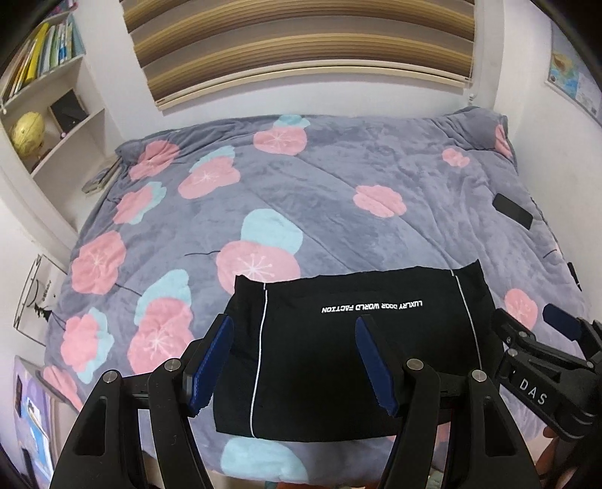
Operator: i need the depth for pixel (238, 196)
Measure in centimetres. No need to be exact.
Robot: 68 cm
Operator: How much further away from here is pixel (349, 117) than pixel (239, 213)? Measure in centimetres. No need to be exact.
Robot: 19 cm
Operator: Distance of pixel (166, 293) from camera < 24 cm?
Robot: Nope
Operator: camera to pixel (319, 304) distance pls
Measure in centimetres. No need to be exact.
Robot: 39 cm
Operator: How far back from the lens is pixel (334, 140)? Measure in centimetres. No need to be exact.
Robot: 77 cm
Operator: Next, the distance between pixel (349, 117) and pixel (239, 213). Measure in centimetres. No need to be exact.
Robot: 62 cm
Operator: I want to know how far pixel (398, 160) is from the camera. Measure in centimetres. No need to be exact.
Robot: 69 cm
